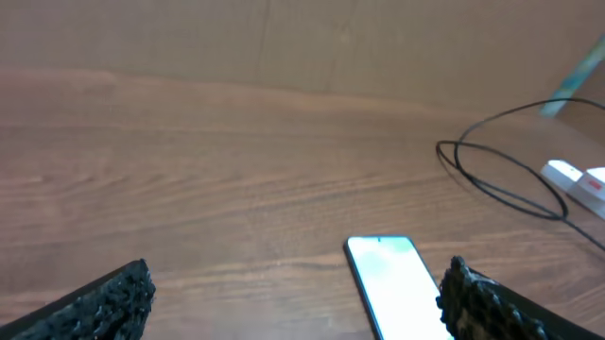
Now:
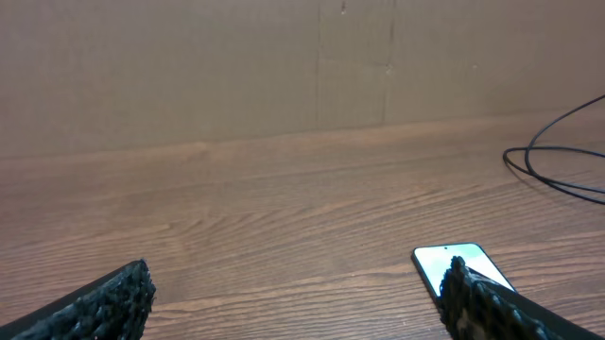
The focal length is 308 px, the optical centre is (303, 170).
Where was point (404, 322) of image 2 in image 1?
[329, 323]
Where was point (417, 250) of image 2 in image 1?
[351, 240]
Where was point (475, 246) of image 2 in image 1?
[406, 239]
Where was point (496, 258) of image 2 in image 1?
[424, 254]
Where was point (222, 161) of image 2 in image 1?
[133, 103]
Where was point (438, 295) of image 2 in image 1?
[367, 292]
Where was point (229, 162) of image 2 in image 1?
[141, 105]
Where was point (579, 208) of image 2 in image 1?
[494, 208]
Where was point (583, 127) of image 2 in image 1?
[500, 131]
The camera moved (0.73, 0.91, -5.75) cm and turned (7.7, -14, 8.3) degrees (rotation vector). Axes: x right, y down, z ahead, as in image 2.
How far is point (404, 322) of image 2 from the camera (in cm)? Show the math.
In image 1: (329, 323)
Lens distortion: small
Corrected for the turn = (329, 323) rotated by (-7.7, 14, -8.3) degrees = (443, 379)
Parallax in y = 379 - 322 = 57 px
Pixels from centre = 379 - 170 = 209 px
Depth = (focal length * move down - pixels from centre * move ahead) / parallax = (308 * 0.91 - 209 * (-5.75)) / 57 = (280.28 - (-1201.75)) / 57 = 1482.03 / 57 = 26.0 cm
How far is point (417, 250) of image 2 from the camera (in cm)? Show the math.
In image 1: (351, 240)
Lens distortion: small
Corrected for the turn = (351, 240) rotated by (-7.7, 14, -8.3) degrees = (451, 278)
Parallax in x = 451 - 417 = 34 px
Pixels from centre = 451 - 303 = 148 px
Depth = (focal length * move right - pixels from centre * move ahead) / parallax = (308 * 0.73 - 148 * (-5.75)) / 34 = (224.84 - (-851)) / 34 = 1075.84 / 34 = 31.6 cm
